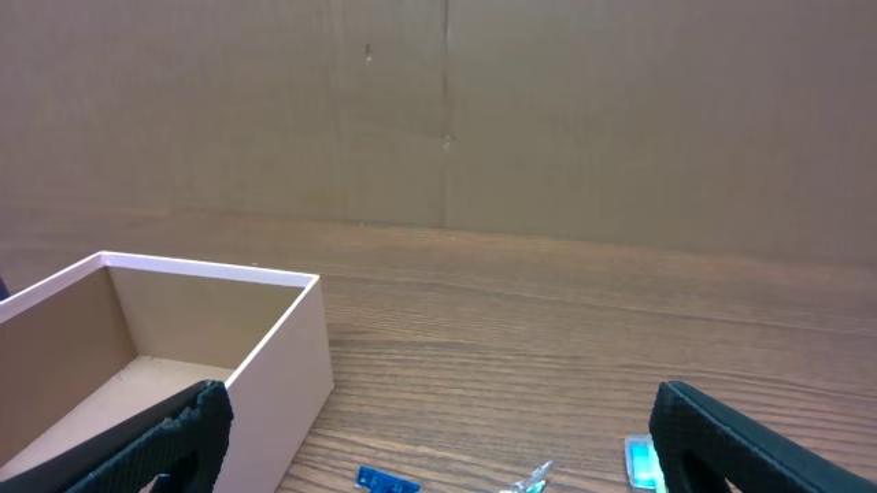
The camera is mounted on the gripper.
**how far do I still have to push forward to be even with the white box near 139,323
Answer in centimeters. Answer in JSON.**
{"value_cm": 24.0}

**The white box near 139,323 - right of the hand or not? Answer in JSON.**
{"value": false}

